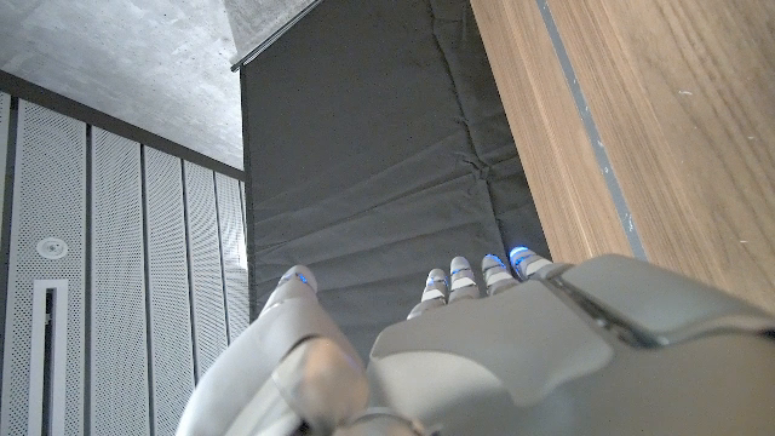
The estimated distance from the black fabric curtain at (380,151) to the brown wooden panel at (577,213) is 52.6 centimeters.
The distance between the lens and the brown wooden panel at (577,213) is 33.7 centimeters.
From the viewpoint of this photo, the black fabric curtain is 75.6 centimeters away.
